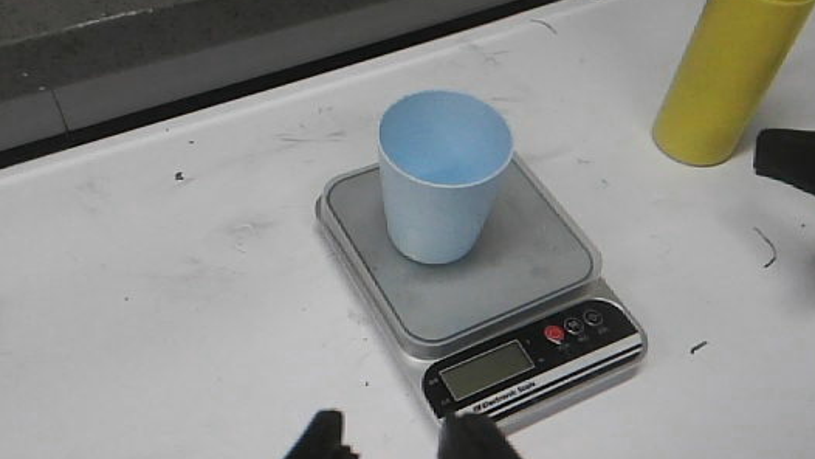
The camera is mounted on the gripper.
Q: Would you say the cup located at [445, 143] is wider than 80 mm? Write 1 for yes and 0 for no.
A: 0
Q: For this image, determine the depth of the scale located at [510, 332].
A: 453 mm.
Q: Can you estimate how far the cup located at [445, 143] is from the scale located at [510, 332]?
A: 119 mm.
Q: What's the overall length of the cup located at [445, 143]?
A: 98 mm.
